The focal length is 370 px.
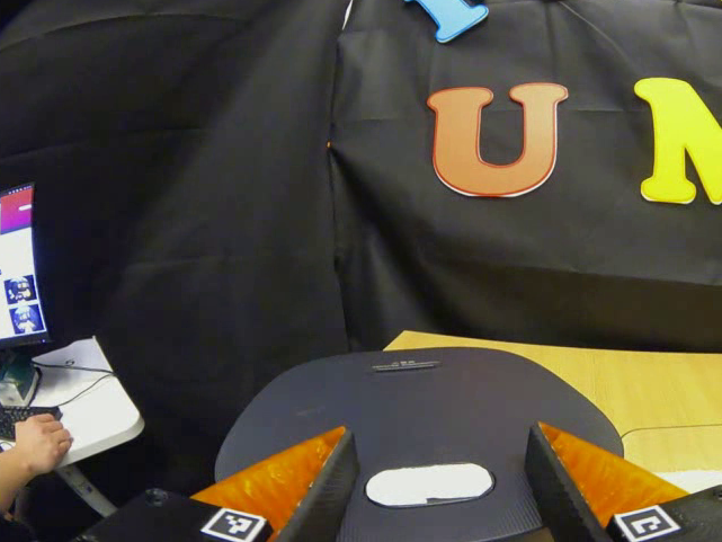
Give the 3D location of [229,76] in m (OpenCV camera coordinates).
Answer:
(-0.353, -0.524, 0.707)

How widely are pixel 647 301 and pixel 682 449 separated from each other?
0.361 m

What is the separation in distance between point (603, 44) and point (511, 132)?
30.9 centimetres

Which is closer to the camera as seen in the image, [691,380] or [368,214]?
[691,380]

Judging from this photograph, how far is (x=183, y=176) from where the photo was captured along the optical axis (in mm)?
716

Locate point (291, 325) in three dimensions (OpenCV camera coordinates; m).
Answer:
(-0.186, 0.156, 0.912)

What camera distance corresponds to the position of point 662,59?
1.208 feet

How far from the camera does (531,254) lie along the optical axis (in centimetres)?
63.0

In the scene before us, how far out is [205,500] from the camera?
82 mm

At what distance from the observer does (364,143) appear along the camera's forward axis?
826mm

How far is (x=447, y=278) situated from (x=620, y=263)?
36.4 centimetres

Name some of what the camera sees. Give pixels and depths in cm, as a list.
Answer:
- closed rice cooker [418, 418]: 18.2 cm
- pale button [429, 483]: 12.4 cm

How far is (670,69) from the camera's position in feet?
1.195

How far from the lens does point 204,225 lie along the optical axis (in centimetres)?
76.6

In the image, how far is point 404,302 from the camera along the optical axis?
0.851 meters

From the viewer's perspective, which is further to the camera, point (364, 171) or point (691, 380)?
point (364, 171)

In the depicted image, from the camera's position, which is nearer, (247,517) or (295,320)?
(247,517)

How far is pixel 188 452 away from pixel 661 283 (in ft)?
3.979
